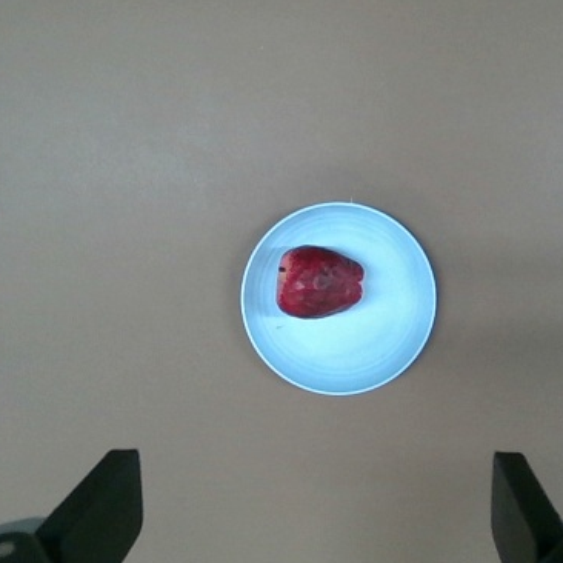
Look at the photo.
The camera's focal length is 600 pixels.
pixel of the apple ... (x=320, y=280)
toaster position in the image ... not found
